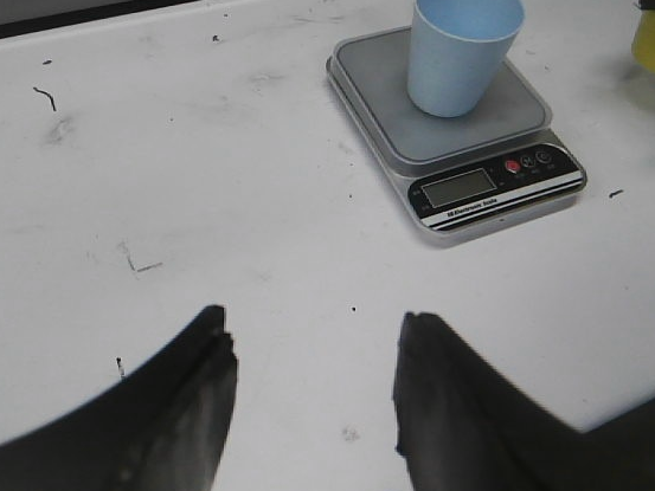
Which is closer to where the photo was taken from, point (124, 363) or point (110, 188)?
Point (124, 363) is closer.
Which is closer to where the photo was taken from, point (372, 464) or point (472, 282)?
Point (372, 464) is closer.
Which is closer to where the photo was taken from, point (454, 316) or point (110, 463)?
Point (110, 463) is closer.
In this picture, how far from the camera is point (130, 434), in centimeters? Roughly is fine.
Somewhere near 7 cm.
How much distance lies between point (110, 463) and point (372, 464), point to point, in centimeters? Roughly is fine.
Somewhere around 30 cm.
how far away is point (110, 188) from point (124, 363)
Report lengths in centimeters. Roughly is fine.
I'd say 14 cm.
